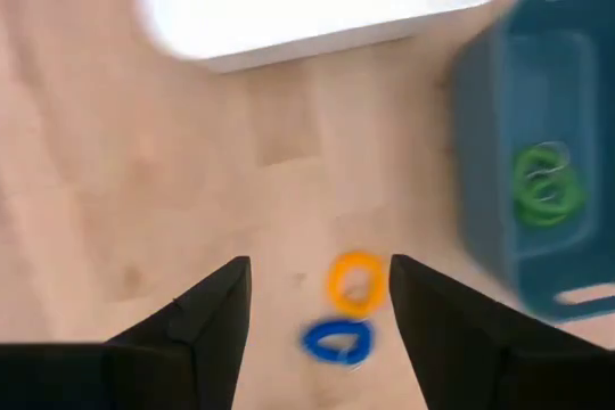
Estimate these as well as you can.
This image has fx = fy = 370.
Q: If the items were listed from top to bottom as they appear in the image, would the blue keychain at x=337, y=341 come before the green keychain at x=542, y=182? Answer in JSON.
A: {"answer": "no"}
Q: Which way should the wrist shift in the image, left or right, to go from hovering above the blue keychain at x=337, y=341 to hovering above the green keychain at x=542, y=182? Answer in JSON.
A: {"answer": "right"}
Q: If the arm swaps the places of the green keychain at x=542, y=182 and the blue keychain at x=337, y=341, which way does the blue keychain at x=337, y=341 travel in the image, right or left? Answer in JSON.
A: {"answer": "right"}
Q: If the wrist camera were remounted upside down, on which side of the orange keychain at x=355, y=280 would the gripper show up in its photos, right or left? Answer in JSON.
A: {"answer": "right"}
